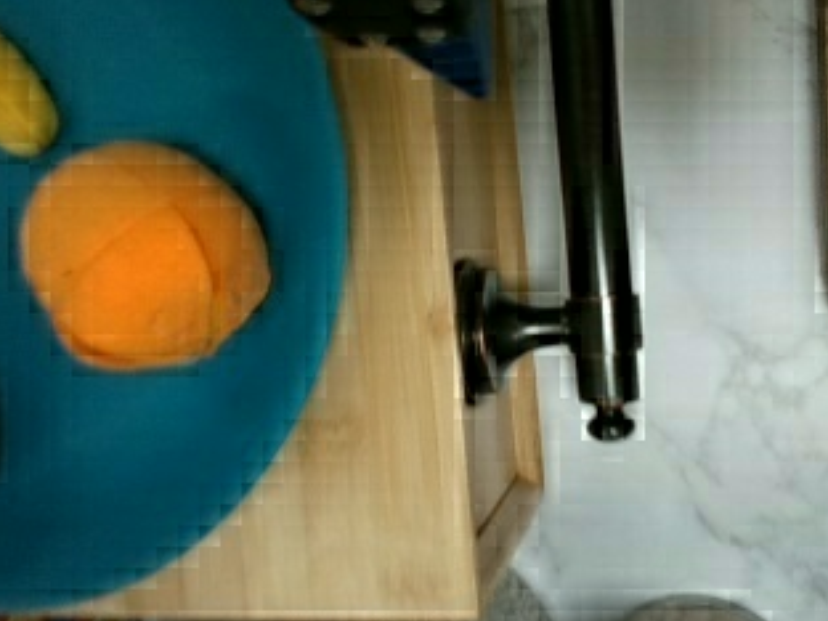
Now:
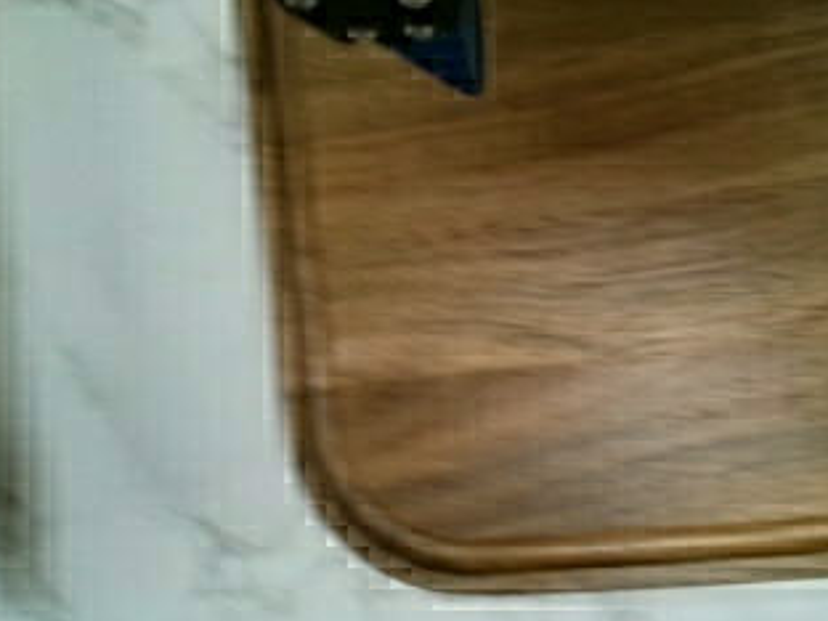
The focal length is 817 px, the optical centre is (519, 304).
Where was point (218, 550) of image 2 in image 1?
[743, 355]
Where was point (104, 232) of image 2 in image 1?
[678, 115]
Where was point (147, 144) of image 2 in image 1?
[719, 50]
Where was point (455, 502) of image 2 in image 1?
out of view
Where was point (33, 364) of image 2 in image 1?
hidden
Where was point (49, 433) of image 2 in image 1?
hidden
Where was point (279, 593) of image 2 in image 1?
[790, 390]
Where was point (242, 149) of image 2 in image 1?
[797, 56]
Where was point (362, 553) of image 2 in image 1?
out of view
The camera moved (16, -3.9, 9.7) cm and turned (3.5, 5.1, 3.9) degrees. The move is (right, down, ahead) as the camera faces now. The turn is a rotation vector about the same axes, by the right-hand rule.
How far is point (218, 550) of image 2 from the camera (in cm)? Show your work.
Match in image 1: (743, 355)
Lens distortion: small
Without the rotation = (743, 355) rotated by (-3.5, -5.1, -3.9) degrees = (672, 391)
Parallax in x = 672 - 218 = 454 px
Pixels from centre = 672 - 519 = 153 px
Depth = (focal length · move right - pixels from centre · move ahead) / parallax = (817 · 16 - 153 · 9.7) / 454 = (13072 - 1484.1) / 454 = 11587.9 / 454 = 25.5 cm
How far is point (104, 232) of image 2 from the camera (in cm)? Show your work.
Match in image 1: (678, 115)
Lens distortion: small
Without the rotation = (678, 115) rotated by (-3.5, -5.1, -3.9) degrees = (591, 161)
Parallax in x = 591 - 104 = 487 px
Pixels from centre = 591 - 519 = 72 px
Depth = (focal length · move right - pixels from centre · move ahead) / parallax = (817 · 16 - 72 · 9.7) / 487 = (13072 - 698.4) / 487 = 12373.6 / 487 = 25.4 cm
